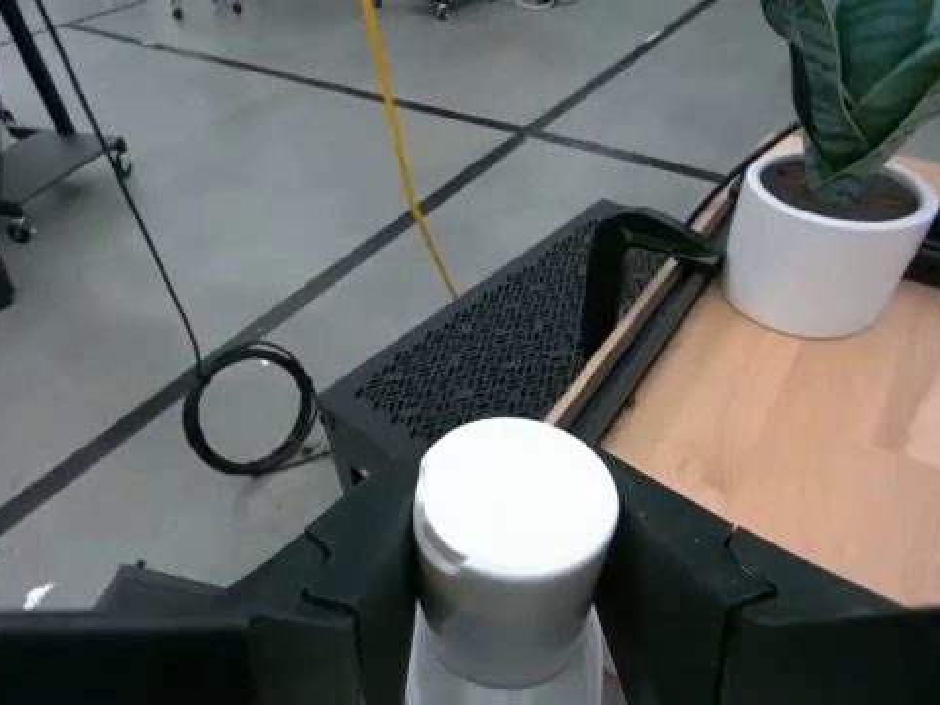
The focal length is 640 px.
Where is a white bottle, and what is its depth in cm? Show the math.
Location: (517, 514)
Edge pixels: (418, 558), (602, 568)
Size in the image = √((602 - 418)² + (568 - 558)²) = 184 px
Physical size ≈ 2.4 cm
Depth = focal length · physical size / size in the image = 640 · 2.4 / 184 = 8.3 cm
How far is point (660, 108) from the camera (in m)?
2.56
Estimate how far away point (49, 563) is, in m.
1.25
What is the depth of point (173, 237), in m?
2.12
